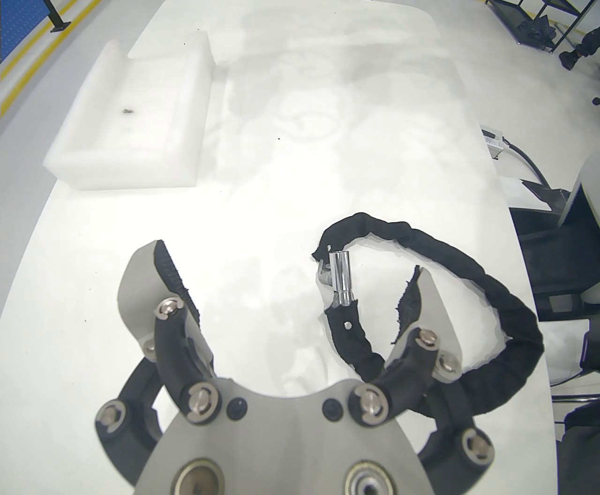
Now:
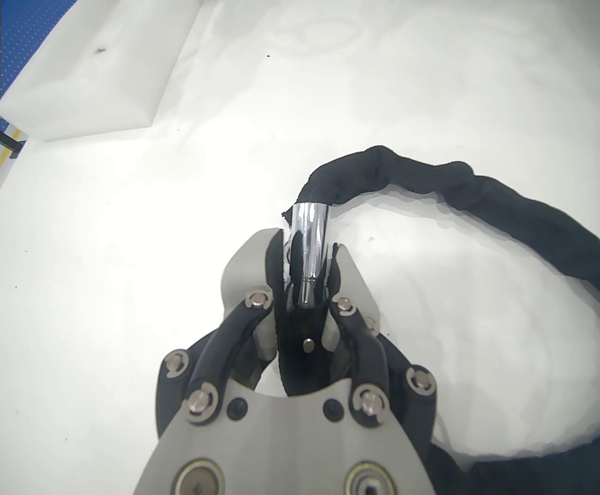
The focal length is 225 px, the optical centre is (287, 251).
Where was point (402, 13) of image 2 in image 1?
[364, 112]
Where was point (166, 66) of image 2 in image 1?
[198, 137]
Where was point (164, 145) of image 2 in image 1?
[211, 202]
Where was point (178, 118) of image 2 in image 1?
[218, 181]
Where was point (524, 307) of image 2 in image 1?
[441, 295]
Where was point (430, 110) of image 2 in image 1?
[385, 185]
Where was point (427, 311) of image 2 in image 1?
[395, 302]
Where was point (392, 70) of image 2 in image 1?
[361, 157]
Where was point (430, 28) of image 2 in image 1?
[381, 126]
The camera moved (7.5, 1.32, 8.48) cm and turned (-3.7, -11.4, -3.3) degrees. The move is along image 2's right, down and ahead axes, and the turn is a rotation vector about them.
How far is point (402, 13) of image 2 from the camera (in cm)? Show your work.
Same point in image 1: (364, 112)
Lens distortion: too large to triangulate
Depth by eye: about 19.5 cm
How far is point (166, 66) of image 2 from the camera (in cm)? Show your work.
Same point in image 1: (198, 137)
Lens distortion: too large to triangulate
Depth by eye: about 21.9 cm
